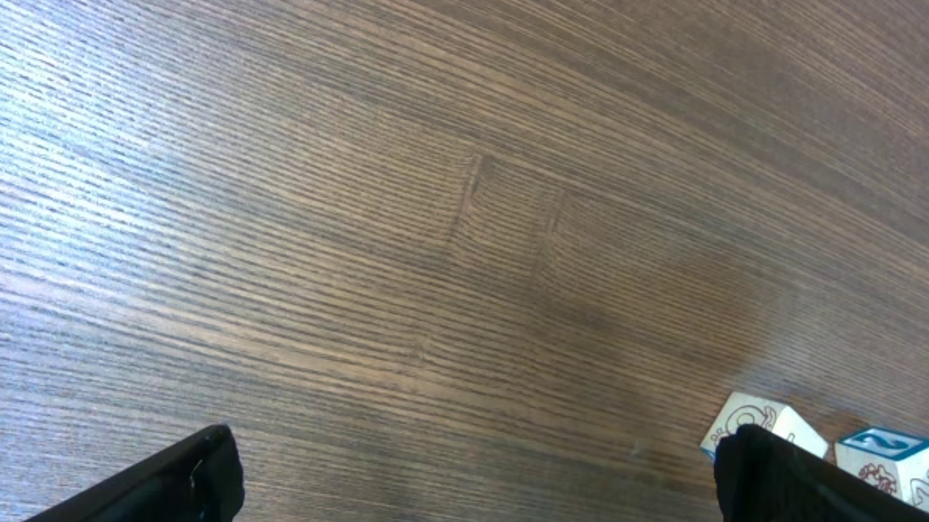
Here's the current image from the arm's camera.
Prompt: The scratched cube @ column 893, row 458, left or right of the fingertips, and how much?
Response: Right 18.1 centimeters.

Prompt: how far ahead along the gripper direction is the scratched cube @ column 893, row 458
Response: 9.4 centimeters.

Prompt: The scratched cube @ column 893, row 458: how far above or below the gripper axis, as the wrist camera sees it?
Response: Down 10.0 centimeters.

